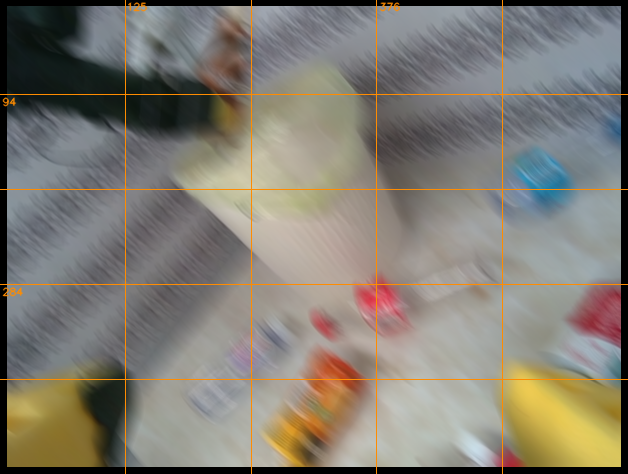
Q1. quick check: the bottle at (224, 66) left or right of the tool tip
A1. Left.

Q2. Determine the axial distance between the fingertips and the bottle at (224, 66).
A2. ~41.0 centimetres.

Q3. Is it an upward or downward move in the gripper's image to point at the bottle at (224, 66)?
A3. Up.

